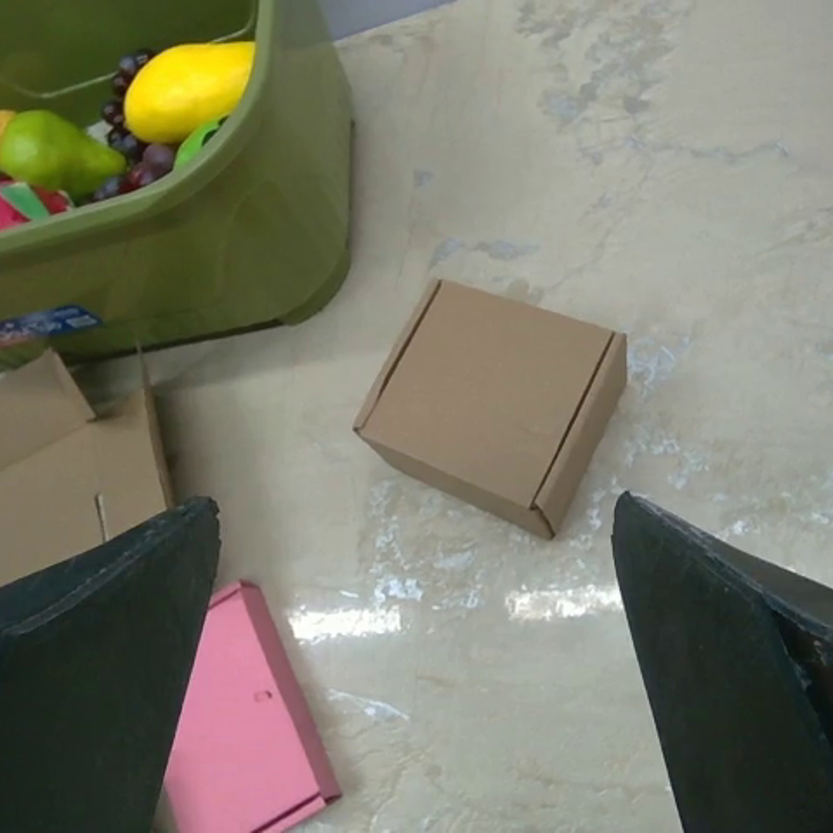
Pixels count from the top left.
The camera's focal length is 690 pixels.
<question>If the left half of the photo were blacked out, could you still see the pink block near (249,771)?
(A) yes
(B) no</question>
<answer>B</answer>
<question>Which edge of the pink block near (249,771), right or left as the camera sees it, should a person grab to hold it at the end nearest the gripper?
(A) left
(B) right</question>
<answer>B</answer>
